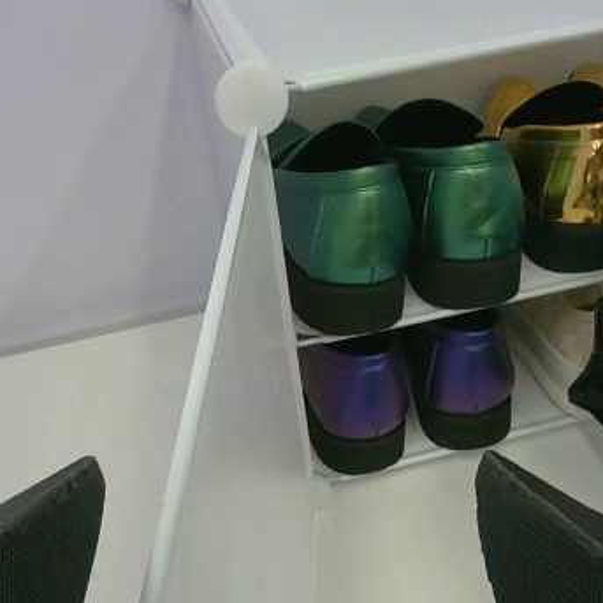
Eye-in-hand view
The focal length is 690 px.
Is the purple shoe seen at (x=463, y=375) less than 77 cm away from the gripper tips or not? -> Yes.
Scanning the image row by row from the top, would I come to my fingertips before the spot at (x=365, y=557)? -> Yes.
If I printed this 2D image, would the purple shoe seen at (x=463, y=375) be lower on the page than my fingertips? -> No.
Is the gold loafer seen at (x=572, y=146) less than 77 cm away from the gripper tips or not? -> Yes.
